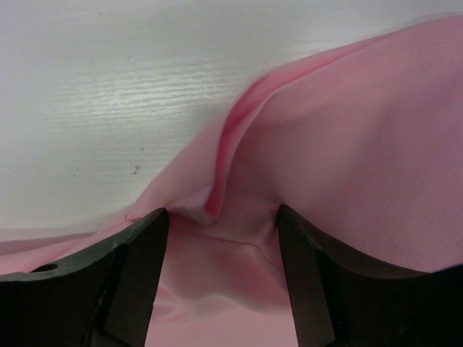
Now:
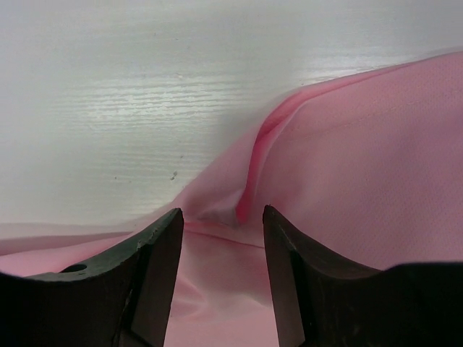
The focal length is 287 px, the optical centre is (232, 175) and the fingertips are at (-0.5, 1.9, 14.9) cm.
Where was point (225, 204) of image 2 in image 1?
[194, 200]
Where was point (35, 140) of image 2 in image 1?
out of view
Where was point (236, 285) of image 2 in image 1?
[210, 283]
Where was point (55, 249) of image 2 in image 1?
[15, 254]
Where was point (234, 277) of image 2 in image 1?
[207, 275]
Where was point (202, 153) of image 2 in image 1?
[164, 144]
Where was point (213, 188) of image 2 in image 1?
[180, 183]
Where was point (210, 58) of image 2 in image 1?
[162, 38]
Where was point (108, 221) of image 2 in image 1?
[70, 222]
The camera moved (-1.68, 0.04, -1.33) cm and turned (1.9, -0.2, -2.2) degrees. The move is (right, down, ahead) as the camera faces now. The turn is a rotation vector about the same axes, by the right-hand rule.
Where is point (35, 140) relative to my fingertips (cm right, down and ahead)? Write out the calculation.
In image 1: out of view, so can't triangulate
Estimated depth ~ 16.7 cm
Right of the camera ~ -11.6 cm
Down from the camera ~ -2.1 cm
From the fingertips = (right, down, depth) - fingertips = (-11.6, -2.1, 16.7) - (-0.5, 1.9, 14.9) = (-11.1, -4.0, 1.8) cm
Is that point where the fingertips would close? no
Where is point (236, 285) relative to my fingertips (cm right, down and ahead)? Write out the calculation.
In image 1: (210, 283)
Lens distortion: small
Corrected for the turn = (210, 283) rotated by (-1.9, 0.2, 2.2) degrees = (206, 293)
Disparity in x = 206 - 236 = -30 px
Pixels from centre = 206 - 232 = -26 px
Depth = (focal length * move right - pixels from centre * move ahead) / disparity = (287 * (-1.68) - (-26) * (-1.33)) / (-30) = (-482.16 - 34.58) / (-30) = -516.74 / (-30) = 17.2 cm
Right of the camera = (x - centre x) * depth / focal length = (236 - 232) * 17.2 / 287 = 0.2 cm
Down from the camera = (y - centre y) * depth / focal length = (285 - 175) * 17.2 / 287 = 6.6 cm
From the fingertips = (right, down, depth) - fingertips = (0.2, 6.6, 17.2) - (-0.5, 1.9, 14.9) = (0.7, 4.7, 2.3) cm
Is that point where the fingertips would close? no
